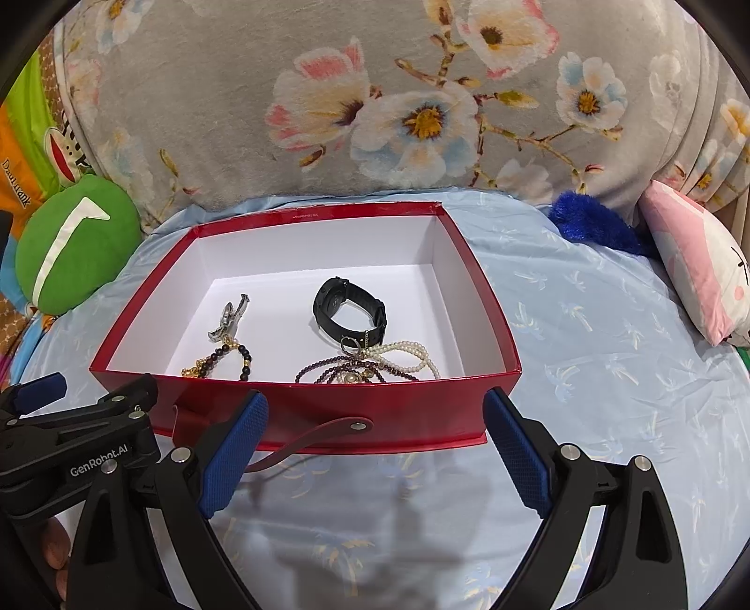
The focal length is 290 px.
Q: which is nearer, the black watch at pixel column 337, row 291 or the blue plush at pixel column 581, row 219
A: the black watch
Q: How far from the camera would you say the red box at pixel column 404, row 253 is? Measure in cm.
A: approximately 36.8 cm
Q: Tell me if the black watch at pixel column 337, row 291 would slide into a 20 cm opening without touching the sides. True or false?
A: true
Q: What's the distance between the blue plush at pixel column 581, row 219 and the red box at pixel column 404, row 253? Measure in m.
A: approximately 0.328 m
